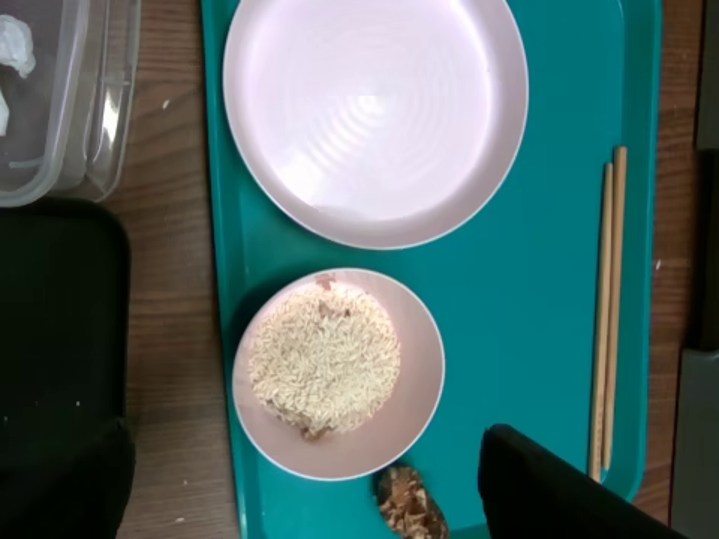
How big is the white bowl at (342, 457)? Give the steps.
Actual size ≈ 12.0 cm
Edges: (234, 375), (444, 375)
Size in the image = 444 - 234 = 210 px
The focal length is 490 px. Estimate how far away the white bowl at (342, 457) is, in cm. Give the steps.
Depth = focal length · actual size / size in the image = 490 · 12.0 / 210 = 28.0 cm
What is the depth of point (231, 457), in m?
0.308
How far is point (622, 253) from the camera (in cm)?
35.3
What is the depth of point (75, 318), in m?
0.274
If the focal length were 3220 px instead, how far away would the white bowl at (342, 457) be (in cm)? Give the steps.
Depth = focal length · actual size / size in the image = 3220 · 12.0 / 210 = 184.0 cm
